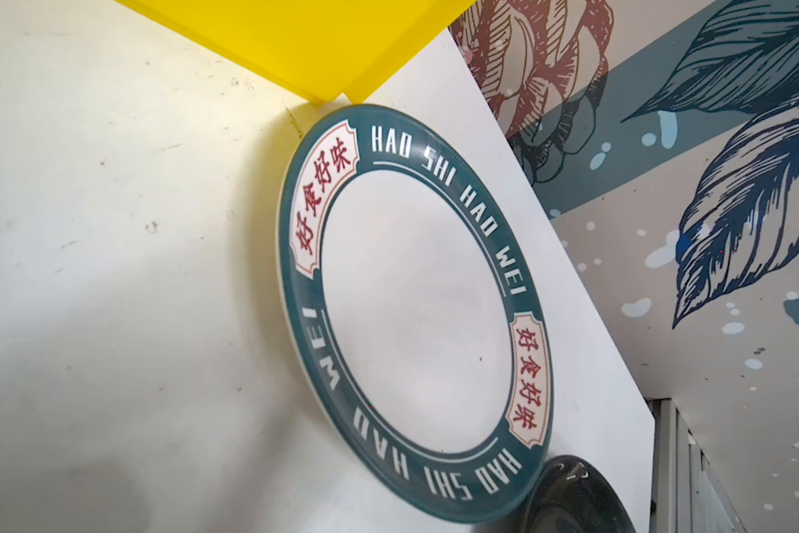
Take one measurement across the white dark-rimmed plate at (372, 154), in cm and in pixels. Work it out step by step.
True span ≈ 17.3 cm
Opposite edges: (333, 113), (496, 516)
Span in pixels = sqrt((496 - 333)^2 + (516 - 113)^2) = 435 px
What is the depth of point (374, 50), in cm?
18.4
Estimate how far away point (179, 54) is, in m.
0.164
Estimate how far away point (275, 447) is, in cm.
14.2
